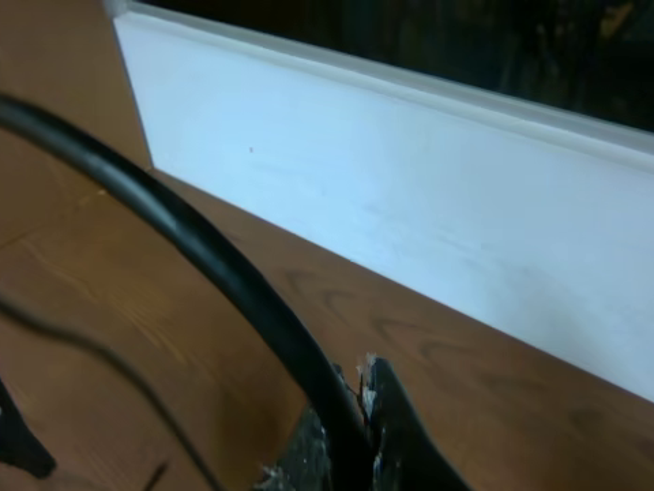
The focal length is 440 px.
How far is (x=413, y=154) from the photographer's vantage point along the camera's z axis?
0.675m

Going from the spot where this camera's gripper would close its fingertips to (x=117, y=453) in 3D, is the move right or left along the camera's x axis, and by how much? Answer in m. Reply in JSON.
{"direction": "left", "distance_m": 0.287}

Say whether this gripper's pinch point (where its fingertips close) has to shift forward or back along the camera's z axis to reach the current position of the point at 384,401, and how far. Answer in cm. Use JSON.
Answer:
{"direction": "back", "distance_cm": 2.0}

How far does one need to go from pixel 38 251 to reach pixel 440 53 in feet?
2.775

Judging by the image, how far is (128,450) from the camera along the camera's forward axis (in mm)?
612

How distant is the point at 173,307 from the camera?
80.3cm

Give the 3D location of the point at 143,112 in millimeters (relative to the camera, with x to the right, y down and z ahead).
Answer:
(-423, -308, 1038)

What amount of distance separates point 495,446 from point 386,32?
628 millimetres

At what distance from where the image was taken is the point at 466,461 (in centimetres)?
60.0

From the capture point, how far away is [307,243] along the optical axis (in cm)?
93.4

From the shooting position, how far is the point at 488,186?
62.7cm

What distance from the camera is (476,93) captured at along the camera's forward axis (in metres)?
0.601

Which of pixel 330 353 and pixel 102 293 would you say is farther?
pixel 102 293

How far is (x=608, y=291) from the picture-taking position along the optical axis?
0.605 m

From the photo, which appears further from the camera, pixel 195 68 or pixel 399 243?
pixel 195 68

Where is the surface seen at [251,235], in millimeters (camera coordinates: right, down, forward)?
(-160, -22, 956)

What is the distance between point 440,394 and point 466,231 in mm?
258

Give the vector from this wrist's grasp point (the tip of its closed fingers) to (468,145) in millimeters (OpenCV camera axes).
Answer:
(195, -176, 518)

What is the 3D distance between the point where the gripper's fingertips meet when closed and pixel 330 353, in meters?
0.653

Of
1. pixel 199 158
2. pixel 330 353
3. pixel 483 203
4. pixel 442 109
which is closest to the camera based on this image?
pixel 442 109

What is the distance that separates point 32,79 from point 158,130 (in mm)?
258

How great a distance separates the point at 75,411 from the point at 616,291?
793 millimetres

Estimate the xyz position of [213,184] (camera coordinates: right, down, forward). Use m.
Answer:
(-0.261, -0.141, 1.034)

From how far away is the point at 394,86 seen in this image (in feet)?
2.078

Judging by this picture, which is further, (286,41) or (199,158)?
(199,158)

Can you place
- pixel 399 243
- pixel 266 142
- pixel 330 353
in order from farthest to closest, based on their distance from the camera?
pixel 266 142, pixel 399 243, pixel 330 353

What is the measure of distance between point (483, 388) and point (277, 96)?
1.948ft
